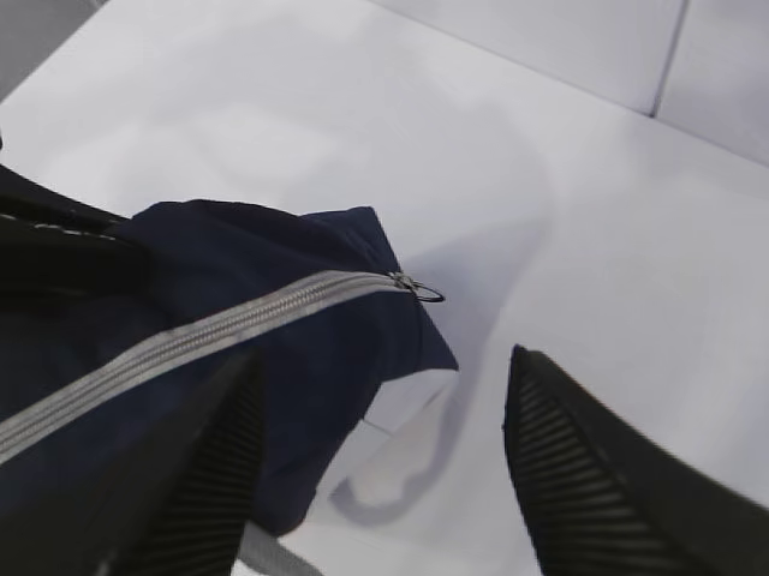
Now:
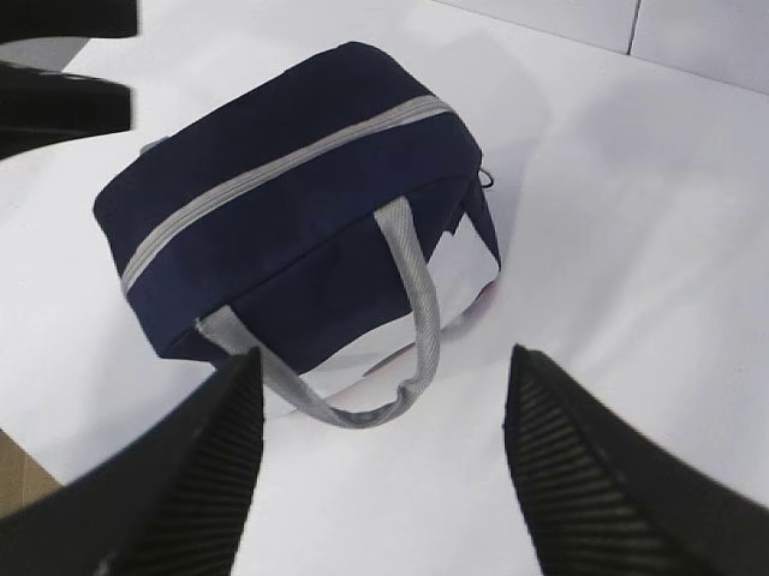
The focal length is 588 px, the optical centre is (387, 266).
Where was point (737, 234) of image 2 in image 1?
[745, 351]
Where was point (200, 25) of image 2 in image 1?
[174, 34]
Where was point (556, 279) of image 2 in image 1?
hidden
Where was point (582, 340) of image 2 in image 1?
hidden
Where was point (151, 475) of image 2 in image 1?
on the gripper
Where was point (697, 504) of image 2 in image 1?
on the gripper
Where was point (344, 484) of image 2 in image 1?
out of view
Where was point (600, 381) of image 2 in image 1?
hidden
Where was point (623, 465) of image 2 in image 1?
on the gripper
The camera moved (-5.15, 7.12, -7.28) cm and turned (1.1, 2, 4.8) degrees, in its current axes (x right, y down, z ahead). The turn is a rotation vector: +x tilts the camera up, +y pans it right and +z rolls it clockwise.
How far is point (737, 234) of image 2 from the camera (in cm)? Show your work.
In image 1: (745, 351)
Lens distortion: small
Corrected for the turn = (745, 351) rotated by (-1.1, -2, -4.8) degrees = (724, 332)
Shift in y = 332 - 234 = 98 px
Pixels from centre = 332 - 266 = 66 px
Depth = (focal length * move down - pixels from centre * move ahead) / shift = (588 * 7.12 - 66 * (-7.28)) / 98 = (4186.56 - (-480.48)) / 98 = 4667.04 / 98 = 47.6 cm
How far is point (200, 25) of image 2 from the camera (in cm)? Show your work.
In image 1: (174, 34)
Lens distortion: small
Corrected for the turn = (174, 34) rotated by (-1.1, -2, -4.8) degrees = (134, 63)
Shift in x = 134 - 200 = -66 px
Pixels from centre = 134 - 387 = -253 px
Depth = (focal length * move right - pixels from centre * move ahead) / shift = (588 * (-5.15) - (-253) * (-7.28)) / (-66) = (-3028.2 - 1841.84) / (-66) = -4870.04 / (-66) = 73.8 cm
